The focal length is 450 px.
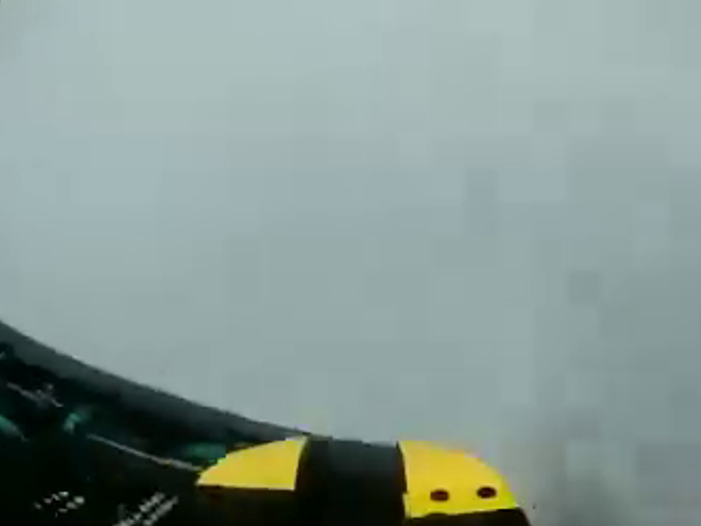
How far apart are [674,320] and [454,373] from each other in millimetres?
404

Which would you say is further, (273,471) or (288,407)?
(288,407)

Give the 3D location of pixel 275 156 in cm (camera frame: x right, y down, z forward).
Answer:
(-11.3, -16.1, 66.3)

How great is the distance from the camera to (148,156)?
0.662 m

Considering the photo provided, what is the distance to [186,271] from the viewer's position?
2.080 ft

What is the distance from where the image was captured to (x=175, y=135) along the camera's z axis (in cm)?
66.7

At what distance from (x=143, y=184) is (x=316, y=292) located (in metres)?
0.325

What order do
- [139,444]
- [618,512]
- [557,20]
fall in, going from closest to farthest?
[139,444], [618,512], [557,20]

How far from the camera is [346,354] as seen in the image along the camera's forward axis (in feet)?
2.030

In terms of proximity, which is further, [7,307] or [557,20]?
[557,20]

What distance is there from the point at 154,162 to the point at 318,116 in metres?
0.274

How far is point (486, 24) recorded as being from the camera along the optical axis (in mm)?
705

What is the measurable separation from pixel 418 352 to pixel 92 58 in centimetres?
78.3

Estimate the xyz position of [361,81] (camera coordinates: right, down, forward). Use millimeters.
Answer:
(17, -291, 684)

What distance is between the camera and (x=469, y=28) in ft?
2.308

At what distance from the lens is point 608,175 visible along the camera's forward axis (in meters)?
0.660

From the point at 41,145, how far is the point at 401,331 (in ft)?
2.320

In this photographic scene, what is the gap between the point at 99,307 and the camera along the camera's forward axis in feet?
2.041

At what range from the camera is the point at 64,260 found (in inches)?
24.91

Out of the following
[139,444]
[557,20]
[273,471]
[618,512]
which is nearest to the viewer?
[273,471]

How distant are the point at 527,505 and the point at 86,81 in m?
1.043

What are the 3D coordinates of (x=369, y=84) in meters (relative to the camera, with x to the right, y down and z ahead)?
(0.030, -0.287, 0.683)
